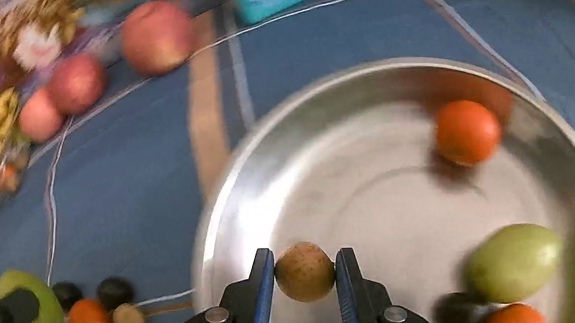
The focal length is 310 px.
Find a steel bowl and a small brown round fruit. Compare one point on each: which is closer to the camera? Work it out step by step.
Steel bowl: at (222, 185), depth ≈ 16.3 cm
Small brown round fruit: at (305, 271), depth ≈ 11.3 cm
Depths: 11.3 < 16.3
Closer: small brown round fruit
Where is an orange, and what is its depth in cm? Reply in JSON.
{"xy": [468, 132], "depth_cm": 14.1}
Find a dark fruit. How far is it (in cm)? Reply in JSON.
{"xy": [452, 307], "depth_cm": 12.1}
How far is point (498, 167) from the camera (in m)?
0.158
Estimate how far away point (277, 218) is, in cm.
17.8
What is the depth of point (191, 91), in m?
0.240
